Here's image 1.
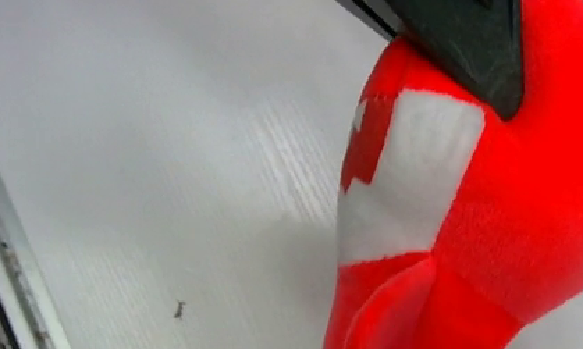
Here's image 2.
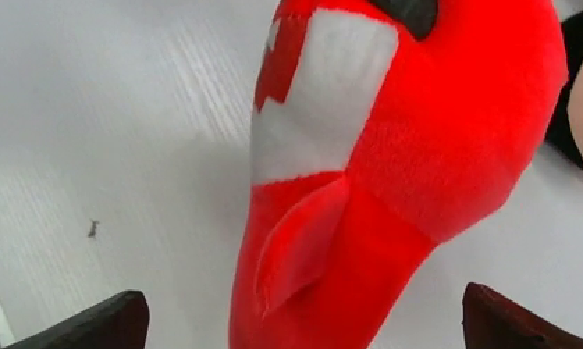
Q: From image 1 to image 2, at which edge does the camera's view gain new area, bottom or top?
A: Bottom.
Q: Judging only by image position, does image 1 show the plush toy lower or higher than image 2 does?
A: Lower.
